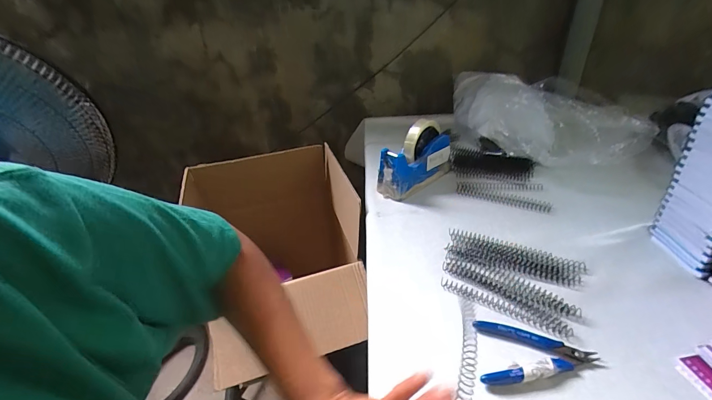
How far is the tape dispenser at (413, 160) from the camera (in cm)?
62.5
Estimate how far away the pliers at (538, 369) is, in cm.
34.4
